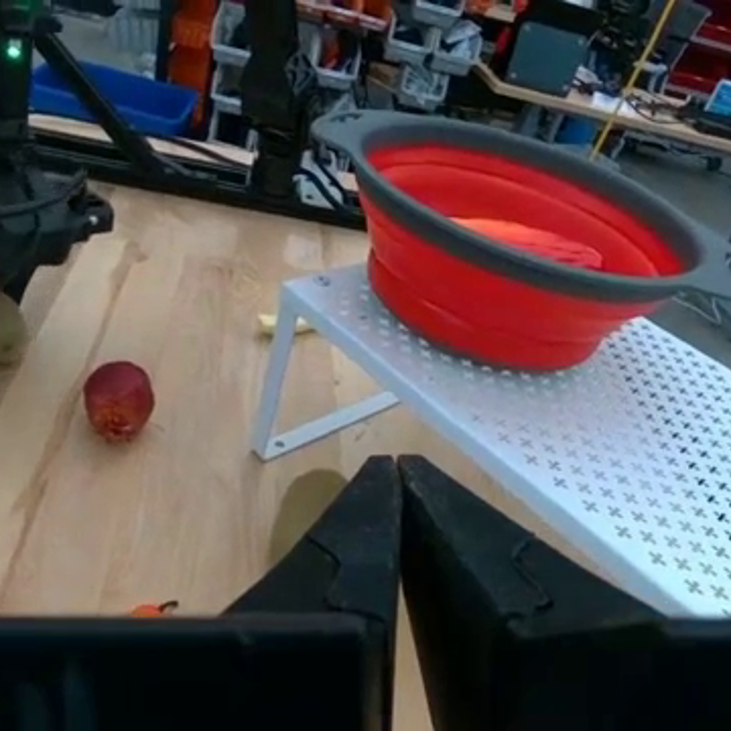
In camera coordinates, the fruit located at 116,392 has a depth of 416mm.
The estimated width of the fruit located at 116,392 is 41mm.
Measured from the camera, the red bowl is 301mm away.
